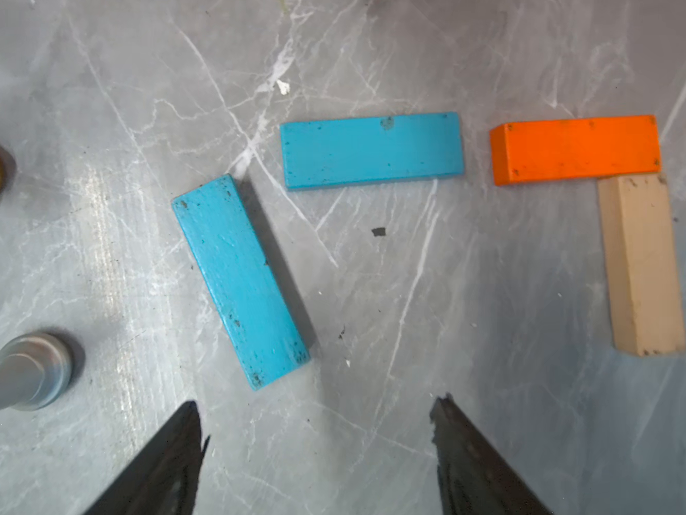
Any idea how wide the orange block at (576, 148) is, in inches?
1.2 in.
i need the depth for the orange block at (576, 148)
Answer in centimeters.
18.0 cm.
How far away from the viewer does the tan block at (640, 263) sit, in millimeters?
181 mm.
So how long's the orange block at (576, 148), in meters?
0.092 m.
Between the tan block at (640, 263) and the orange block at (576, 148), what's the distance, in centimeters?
6.6 cm.
